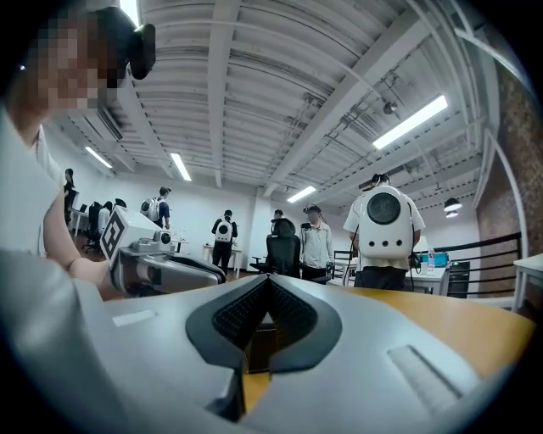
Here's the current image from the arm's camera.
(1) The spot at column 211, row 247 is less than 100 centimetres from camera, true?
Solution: no
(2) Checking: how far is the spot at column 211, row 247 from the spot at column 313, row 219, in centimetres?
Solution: approx 274.1 centimetres
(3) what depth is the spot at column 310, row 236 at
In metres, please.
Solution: Its depth is about 1.710 metres.
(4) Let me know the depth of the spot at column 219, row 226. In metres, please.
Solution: The camera is 2.491 metres from the spot at column 219, row 226.
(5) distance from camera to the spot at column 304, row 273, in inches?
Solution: Approximately 66.4 inches.
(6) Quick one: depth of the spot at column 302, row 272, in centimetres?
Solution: 170.0 centimetres from the camera.
